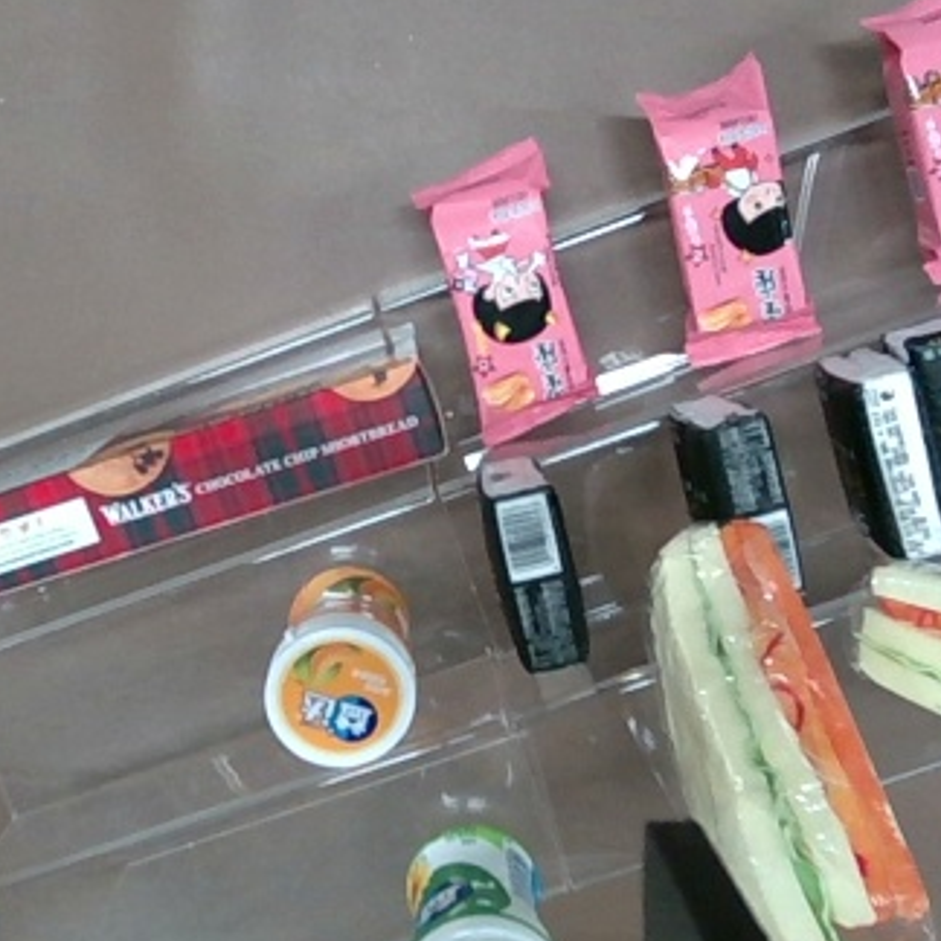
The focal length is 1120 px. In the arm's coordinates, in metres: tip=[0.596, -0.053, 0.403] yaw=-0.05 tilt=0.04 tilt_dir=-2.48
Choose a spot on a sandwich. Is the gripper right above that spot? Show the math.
Sandwich: at (779, 782)
Spot straight below the gripper: (398, 465)
Offset right in the image ≈ 0.123 m
Offset up in the image ≈ -0.086 m
Image right, in the arm's axes = (cos(yaw), sin(yaw)) = (cos(-0.05), sin(-0.05)) = (0.999, -0.050)
Image up, in the arm's axes = (-sin(yaw), cos(yaw)) = (0.050, 0.999)
Move = offset right × image right + offset up × image up = 0.123 × (0.999, -0.050) + (-0.086) × (0.050, 0.999) = (0.119, -0.092) m
Target = tip + move = (0.596, -0.053) + (0.119, -0.092) = (0.715, -0.145) m
Distance to move = √(0.119² + (-0.092)²) = 0.150 m
Lined up (within 0.02 m)? 0.150 ≥ 0.02, so no
